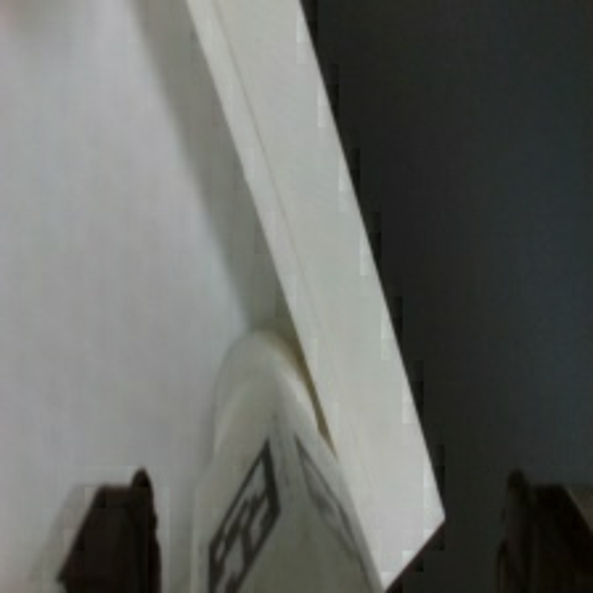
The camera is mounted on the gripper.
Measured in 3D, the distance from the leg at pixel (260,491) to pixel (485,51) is 0.128 m.
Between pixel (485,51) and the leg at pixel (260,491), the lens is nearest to the leg at pixel (260,491).
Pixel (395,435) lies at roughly 0.138 m from the camera.
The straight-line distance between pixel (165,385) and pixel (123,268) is 0.027 m.
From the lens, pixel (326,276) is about 0.128 m away.
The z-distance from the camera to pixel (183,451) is 0.155 m.
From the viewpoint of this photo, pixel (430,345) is 0.169 m away.
